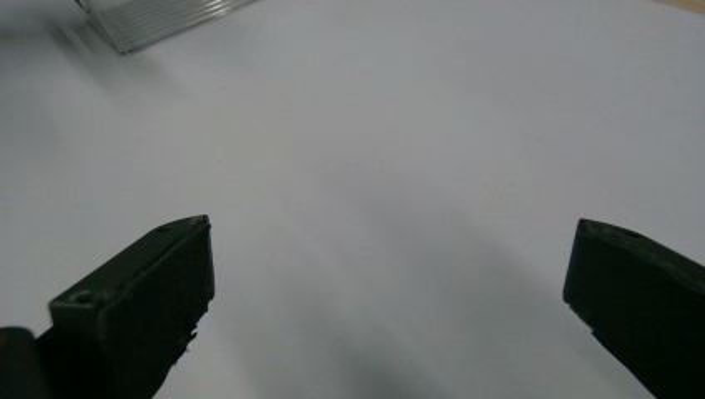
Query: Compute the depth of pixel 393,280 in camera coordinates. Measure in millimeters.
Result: Estimated at 167 millimeters.
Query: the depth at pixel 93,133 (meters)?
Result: It's roughly 0.245 meters from the lens.
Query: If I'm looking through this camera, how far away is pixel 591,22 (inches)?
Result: It's 11.5 inches away.
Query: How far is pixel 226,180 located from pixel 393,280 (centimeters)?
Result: Straight line: 11.3 centimeters.
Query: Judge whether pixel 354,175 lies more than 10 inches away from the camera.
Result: no
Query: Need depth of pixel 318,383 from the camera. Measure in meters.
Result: The depth is 0.143 meters.
